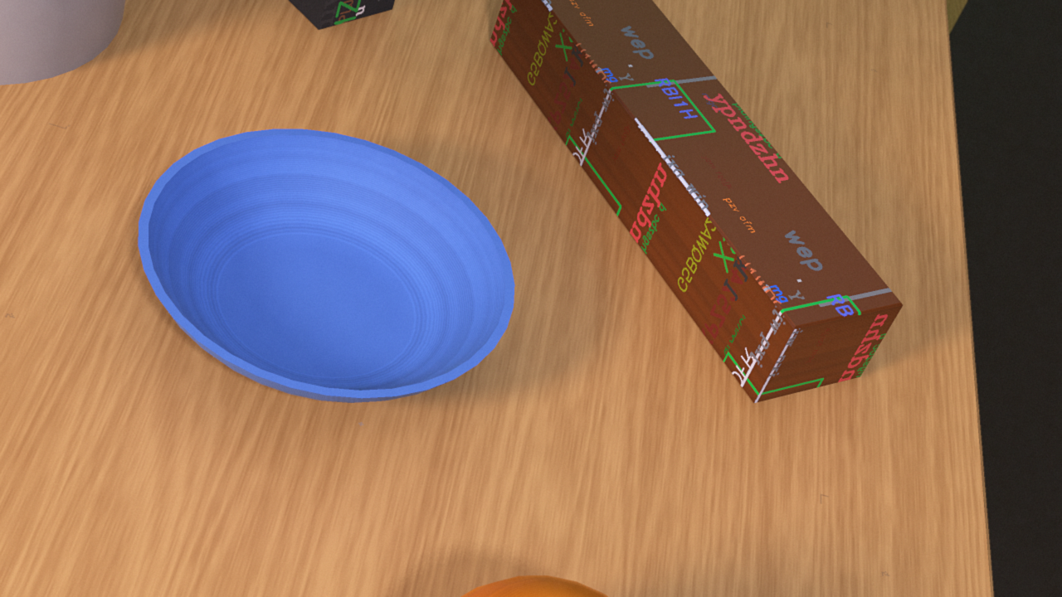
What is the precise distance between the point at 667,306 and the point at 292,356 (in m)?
0.142

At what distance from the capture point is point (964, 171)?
1.637 meters

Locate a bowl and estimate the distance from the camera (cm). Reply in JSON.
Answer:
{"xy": [325, 264], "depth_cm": 58.3}

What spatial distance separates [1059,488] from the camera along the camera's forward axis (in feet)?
4.007

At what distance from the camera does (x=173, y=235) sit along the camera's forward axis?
55.7 centimetres

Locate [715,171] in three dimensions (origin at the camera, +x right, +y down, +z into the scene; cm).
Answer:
(6.4, -4.4, 62.2)

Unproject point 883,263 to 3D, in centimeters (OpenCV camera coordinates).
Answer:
(13.3, -1.3, 67.5)

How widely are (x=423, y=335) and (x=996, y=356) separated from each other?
0.938 m

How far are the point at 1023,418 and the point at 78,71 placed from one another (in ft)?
2.918

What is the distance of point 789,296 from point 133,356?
0.211 meters

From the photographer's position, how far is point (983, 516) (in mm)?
592

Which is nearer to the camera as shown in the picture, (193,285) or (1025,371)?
(193,285)

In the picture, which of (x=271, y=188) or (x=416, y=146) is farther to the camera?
(x=416, y=146)

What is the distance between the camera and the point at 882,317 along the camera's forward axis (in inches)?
23.55

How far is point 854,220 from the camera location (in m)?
0.688

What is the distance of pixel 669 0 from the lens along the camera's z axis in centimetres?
76.3

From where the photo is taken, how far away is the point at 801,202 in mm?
623
